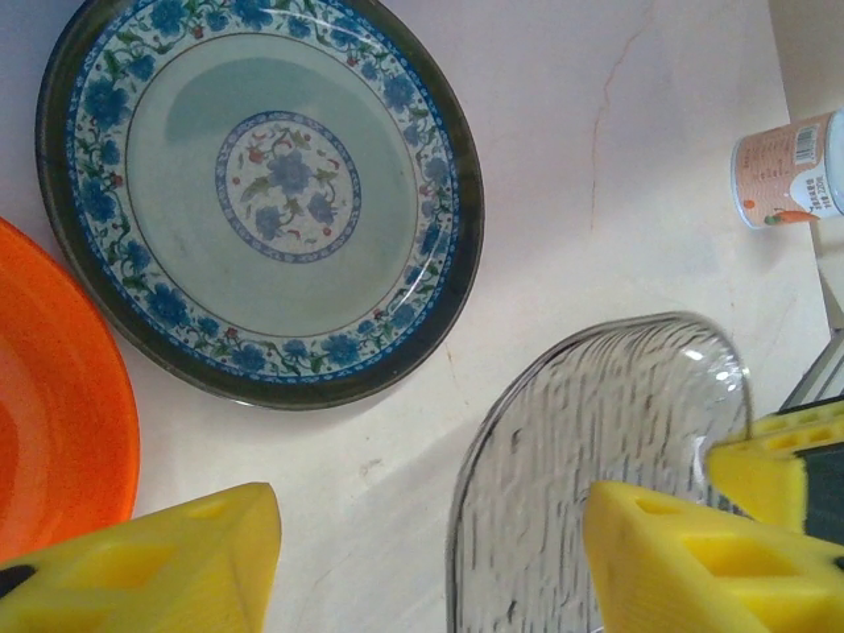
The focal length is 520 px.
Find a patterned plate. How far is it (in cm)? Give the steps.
Position in the image: (259, 170)
Edge pixels: (48, 204), (482, 204)
Span in the image = 482 - 48 = 434 px
Real span: about 14.9 cm
Distance from the camera = focal length * real span / span in the image = 520 * 14.9 / 434 = 17.9 cm
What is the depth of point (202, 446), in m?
0.166
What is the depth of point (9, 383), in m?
0.133
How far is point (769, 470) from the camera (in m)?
0.183
